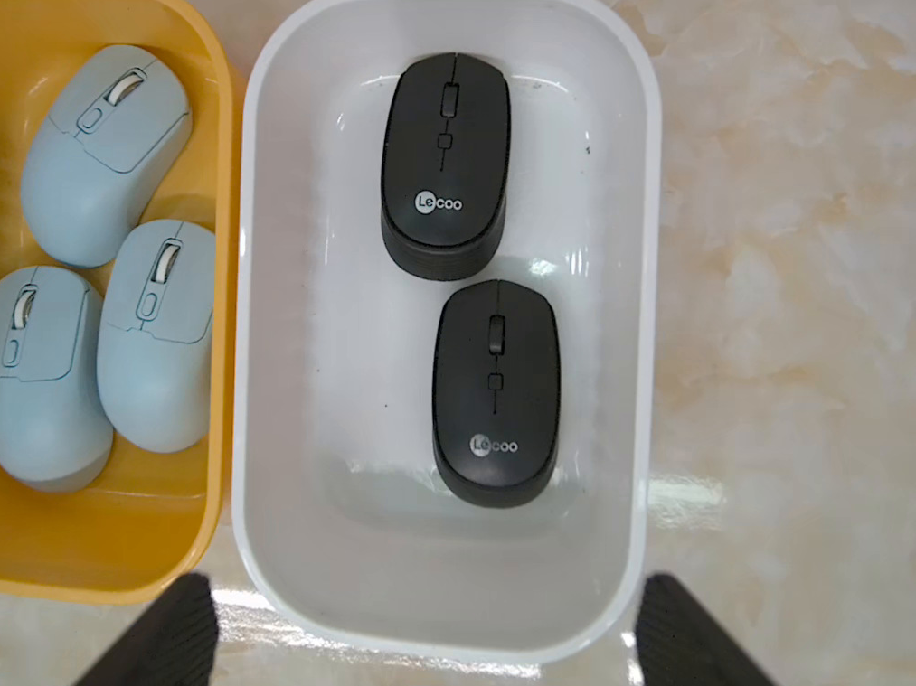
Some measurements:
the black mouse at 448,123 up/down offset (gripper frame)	up: 2 cm
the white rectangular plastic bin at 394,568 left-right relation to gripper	left
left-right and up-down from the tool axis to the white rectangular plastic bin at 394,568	left: 2 cm / down: 16 cm
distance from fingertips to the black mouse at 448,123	21 cm
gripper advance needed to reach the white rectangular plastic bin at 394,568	14 cm
